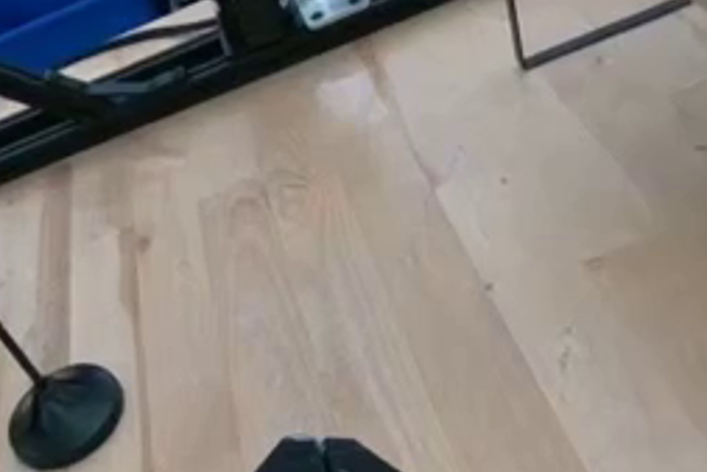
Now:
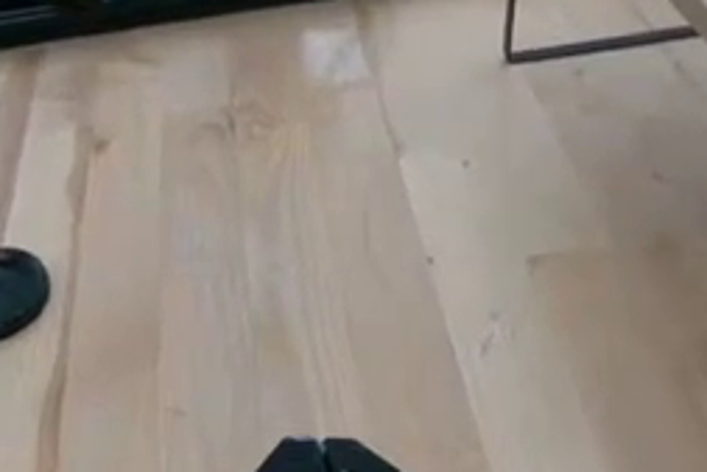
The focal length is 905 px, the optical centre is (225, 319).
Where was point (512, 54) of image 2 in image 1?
[526, 59]
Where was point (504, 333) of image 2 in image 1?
[580, 345]
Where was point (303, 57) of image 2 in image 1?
[320, 111]
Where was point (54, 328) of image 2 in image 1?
[134, 434]
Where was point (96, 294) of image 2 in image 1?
[167, 392]
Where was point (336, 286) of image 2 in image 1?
[400, 333]
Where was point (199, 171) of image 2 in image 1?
[243, 248]
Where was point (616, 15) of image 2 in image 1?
out of view
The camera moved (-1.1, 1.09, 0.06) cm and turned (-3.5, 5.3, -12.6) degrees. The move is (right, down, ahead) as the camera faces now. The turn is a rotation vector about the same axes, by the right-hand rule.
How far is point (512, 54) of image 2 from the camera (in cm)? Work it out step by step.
In image 1: (526, 59)
Lens distortion: small
Without the rotation = (526, 59) rotated by (3.5, -5.3, 12.6) degrees = (495, 70)
Shift in x = 495 − 512 = -17 px
Pixels from centre = 495 − 225 = 270 px
Depth = (focal length × move right − pixels from centre × move ahead) ÷ shift = (905 × (-1.1) − 270 × 0.06) ÷ (-17) = (-995.5 − 16.2) ÷ (-17) = -1011.7 ÷ (-17) = 59.5 cm
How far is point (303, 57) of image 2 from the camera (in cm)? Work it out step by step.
In image 1: (320, 111)
Lens distortion: small
Without the rotation = (320, 111) rotated by (3.5, -5.3, 12.6) degrees = (287, 71)
Shift in x = 287 − 303 = -16 px
Pixels from centre = 287 − 225 = 62 px
Depth = (focal length × move right − pixels from centre × move ahead) ÷ shift = (905 × (-1.1) − 62 × 0.06) ÷ (-16) = (-995.5 − 3.72) ÷ (-16) = -999.22 ÷ (-16) = 62.5 cm
